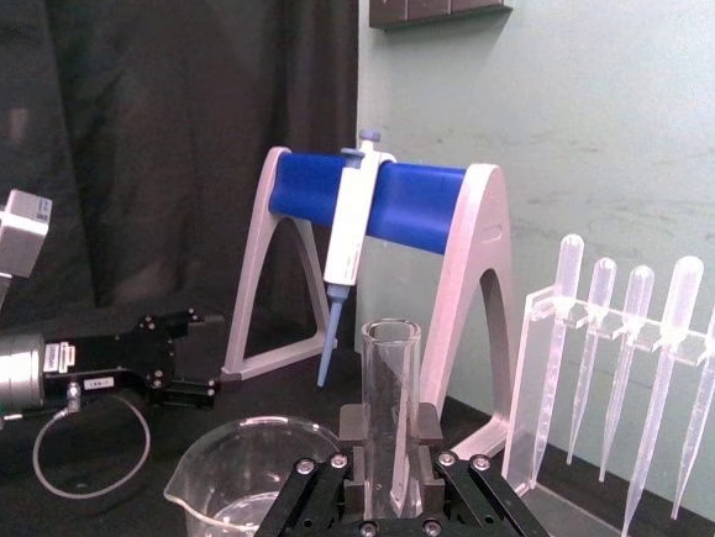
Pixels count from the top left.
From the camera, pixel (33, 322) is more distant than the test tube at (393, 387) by 0.600 m.
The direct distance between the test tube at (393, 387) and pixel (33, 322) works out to 0.788 m.
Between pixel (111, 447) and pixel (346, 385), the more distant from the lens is pixel (346, 385).
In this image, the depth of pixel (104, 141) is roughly 0.734 m.
